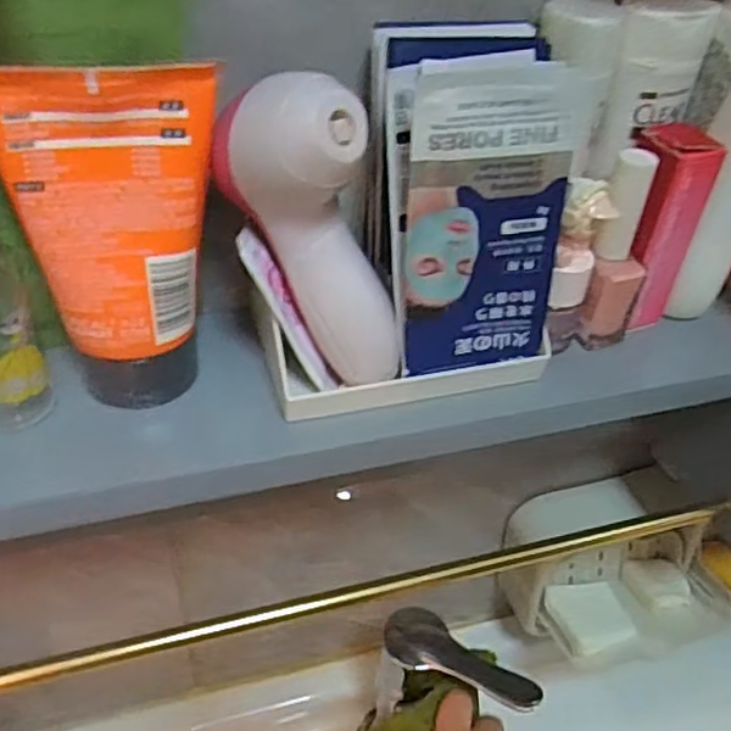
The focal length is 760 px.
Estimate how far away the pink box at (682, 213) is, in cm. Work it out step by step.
Endpoints: (664, 124), (653, 323)
True span ~ 9.0 cm
Span in pixels = sqrt((664 - 653)**2 + (323 - 124)**2) = 199 px
Depth = focal length * true span / span in pixels = 760 * 9.0 / 199 = 34.4 cm
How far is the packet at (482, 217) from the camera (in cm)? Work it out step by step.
Endpoints: (498, 62), (480, 364)
True span ~ 11.8 cm
Span in pixels = sqrt((498 - 480)**2 + (364 - 62)**2) = 303 px
Depth = focal length * true span / span in pixels = 760 * 11.8 / 303 = 29.6 cm
